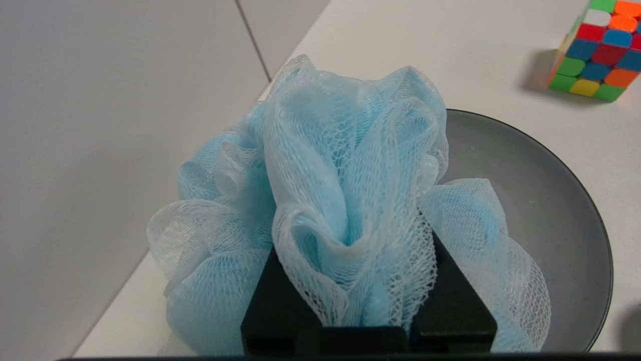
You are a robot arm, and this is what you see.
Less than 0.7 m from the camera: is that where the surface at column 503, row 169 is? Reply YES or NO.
YES
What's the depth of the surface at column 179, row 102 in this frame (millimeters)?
around 285 mm
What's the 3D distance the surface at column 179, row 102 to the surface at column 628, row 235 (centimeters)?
around 37.5 cm
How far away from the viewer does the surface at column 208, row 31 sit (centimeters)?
around 28.6 cm
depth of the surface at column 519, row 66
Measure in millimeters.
around 327 mm
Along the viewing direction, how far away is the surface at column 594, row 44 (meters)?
around 0.258 m
